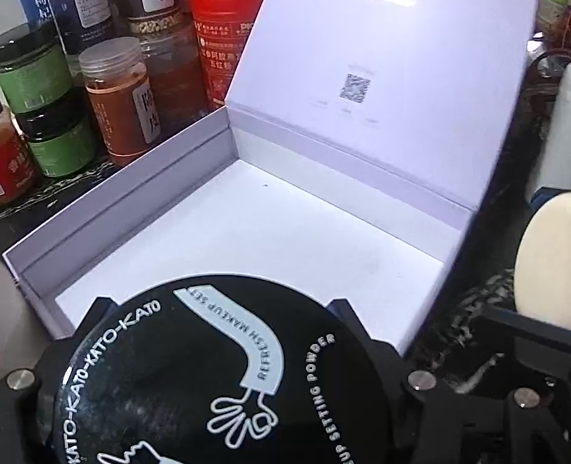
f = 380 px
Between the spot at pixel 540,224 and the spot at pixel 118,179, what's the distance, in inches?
About 10.3 in, straight-line.

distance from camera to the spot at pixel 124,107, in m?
It's 0.308 m away.

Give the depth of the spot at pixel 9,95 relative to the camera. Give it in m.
That's 0.271 m.

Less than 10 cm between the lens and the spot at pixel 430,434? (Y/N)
Y

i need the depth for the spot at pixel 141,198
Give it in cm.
Roughly 28.7 cm.

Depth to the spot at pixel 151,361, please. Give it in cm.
7.1 cm.

